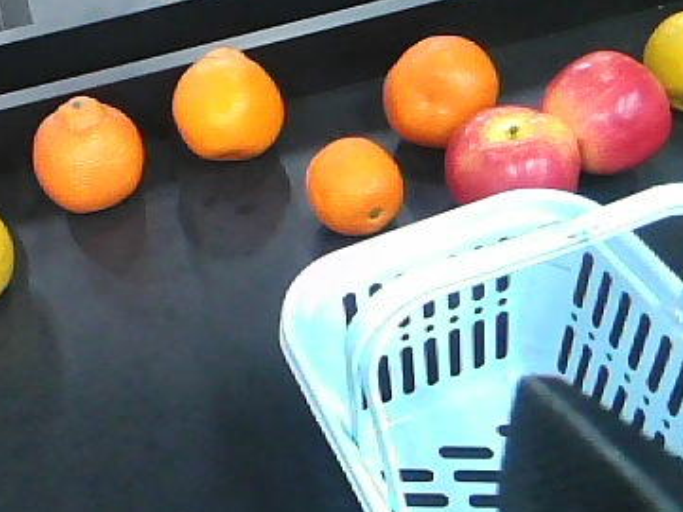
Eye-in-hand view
### how far ahead along the gripper direction is the basket at <644, 354>
[inches] Round it.
approximately 13 inches

### How much space is there between your fingertips and the handle, in inches? Round it.
approximately 13 inches

### so is the basket at <644, 354> left of the tool tip or what
True or false?
false

